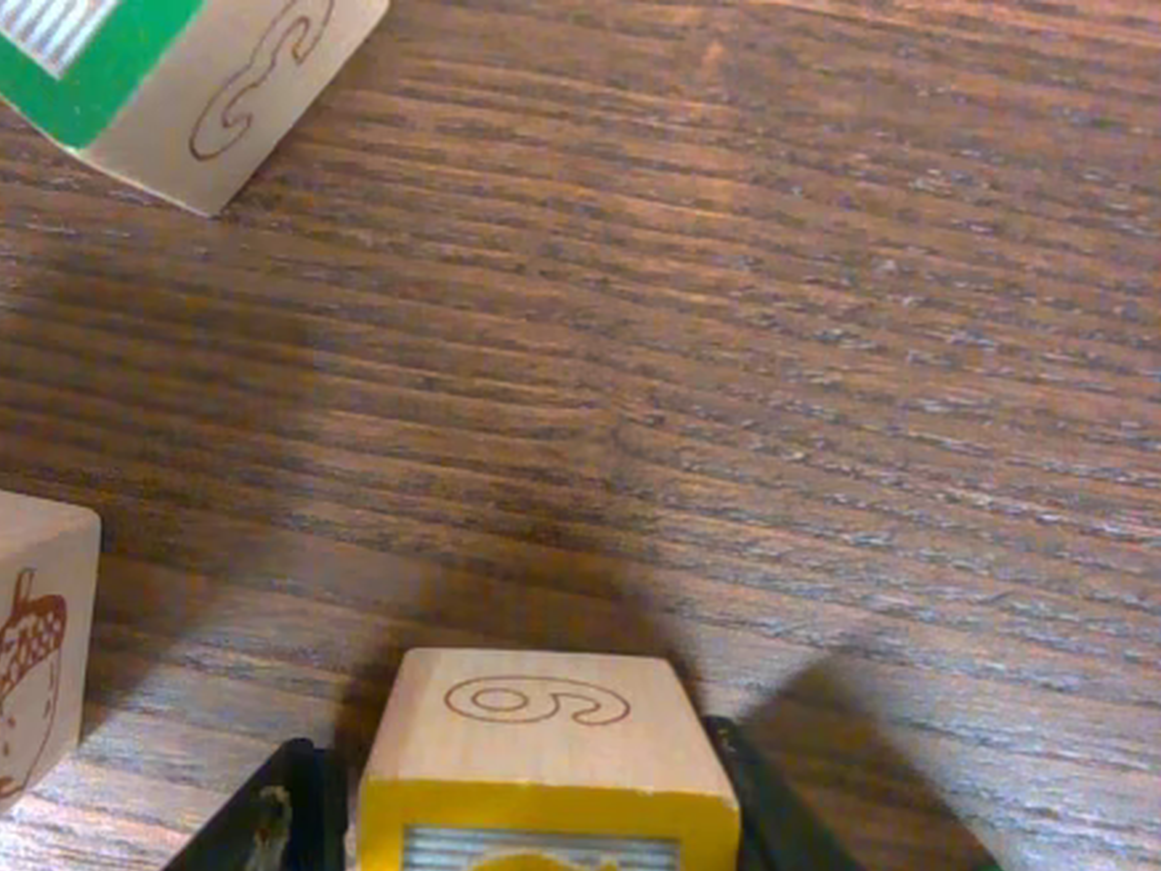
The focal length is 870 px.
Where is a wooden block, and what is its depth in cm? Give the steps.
Pixel: (551, 821)
Opposite edges: (362, 803), (737, 803)
Apparent size = 737 - 362 = 375 px
Physical size ~ 3.0 cm
Distance = focal length * physical size / apparent size = 870 * 3.0 / 375 = 7.0 cm
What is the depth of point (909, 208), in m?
0.092
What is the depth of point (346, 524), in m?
0.099
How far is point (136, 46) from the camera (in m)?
0.067
